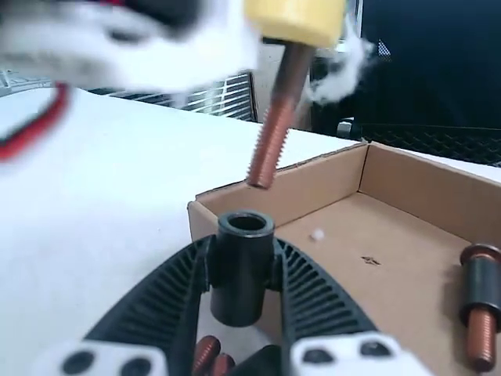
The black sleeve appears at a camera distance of 116 millimeters.
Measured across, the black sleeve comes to 21 millimeters.
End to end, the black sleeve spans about 40 millimeters.
